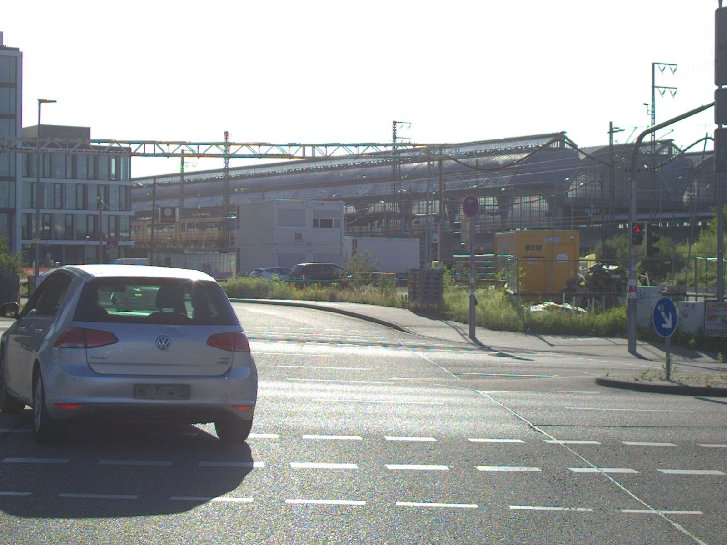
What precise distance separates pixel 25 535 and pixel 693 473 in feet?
18.2

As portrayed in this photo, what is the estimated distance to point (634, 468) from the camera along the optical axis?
12.0 m

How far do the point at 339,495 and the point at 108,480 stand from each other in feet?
5.30

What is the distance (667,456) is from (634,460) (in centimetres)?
49

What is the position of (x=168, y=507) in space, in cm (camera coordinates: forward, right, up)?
(952, -119, -142)

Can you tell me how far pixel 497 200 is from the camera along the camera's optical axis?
41140 millimetres

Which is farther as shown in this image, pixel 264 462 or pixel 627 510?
pixel 264 462

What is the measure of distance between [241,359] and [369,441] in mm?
1940

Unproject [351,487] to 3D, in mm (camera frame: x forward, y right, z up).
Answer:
(10609, -86, -1452)

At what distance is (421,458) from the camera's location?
40.1 feet

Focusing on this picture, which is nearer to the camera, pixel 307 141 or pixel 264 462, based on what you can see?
pixel 264 462

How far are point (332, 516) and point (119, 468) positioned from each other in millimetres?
2454

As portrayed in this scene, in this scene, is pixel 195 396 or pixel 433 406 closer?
pixel 195 396

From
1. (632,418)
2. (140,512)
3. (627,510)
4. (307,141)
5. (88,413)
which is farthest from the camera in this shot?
(307,141)

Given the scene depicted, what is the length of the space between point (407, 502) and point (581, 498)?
4.03 feet

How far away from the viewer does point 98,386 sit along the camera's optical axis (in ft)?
37.9

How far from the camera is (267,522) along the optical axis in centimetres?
899

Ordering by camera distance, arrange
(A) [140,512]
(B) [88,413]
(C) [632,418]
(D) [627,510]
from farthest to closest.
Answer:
1. (C) [632,418]
2. (B) [88,413]
3. (D) [627,510]
4. (A) [140,512]

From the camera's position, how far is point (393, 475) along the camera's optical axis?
36.5ft

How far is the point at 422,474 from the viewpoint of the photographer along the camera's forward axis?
11.4 m

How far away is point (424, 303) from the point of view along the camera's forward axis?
53.4 meters

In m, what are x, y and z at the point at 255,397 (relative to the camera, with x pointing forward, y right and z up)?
(11.87, -0.83, -0.95)

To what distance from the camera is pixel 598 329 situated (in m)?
42.2
